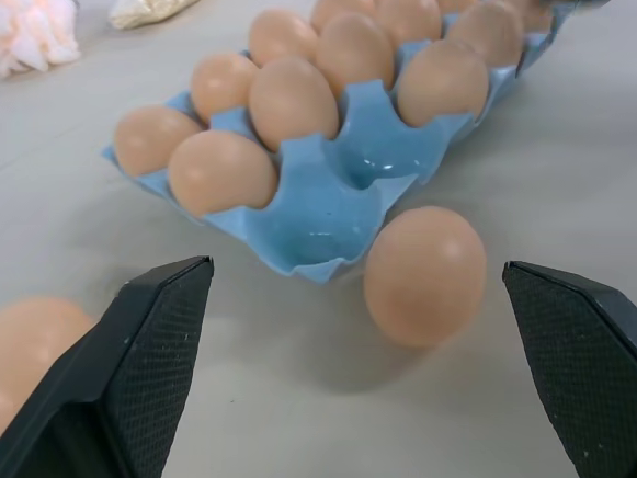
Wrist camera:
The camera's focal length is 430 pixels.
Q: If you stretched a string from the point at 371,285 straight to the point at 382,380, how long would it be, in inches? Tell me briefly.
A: Close to 1.3 in.
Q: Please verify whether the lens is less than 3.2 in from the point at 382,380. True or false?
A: False.
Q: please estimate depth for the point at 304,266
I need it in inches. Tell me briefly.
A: 5.6 in or so.
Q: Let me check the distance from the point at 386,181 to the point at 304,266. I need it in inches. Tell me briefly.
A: roughly 1.9 in
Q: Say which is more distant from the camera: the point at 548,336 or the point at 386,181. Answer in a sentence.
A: I think the point at 386,181.
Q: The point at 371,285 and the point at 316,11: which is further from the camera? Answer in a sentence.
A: My answer is the point at 316,11.
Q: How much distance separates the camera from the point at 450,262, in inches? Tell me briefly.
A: Estimated at 5.2 in.
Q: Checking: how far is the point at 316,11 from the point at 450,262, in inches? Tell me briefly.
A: Estimated: 7.7 in.
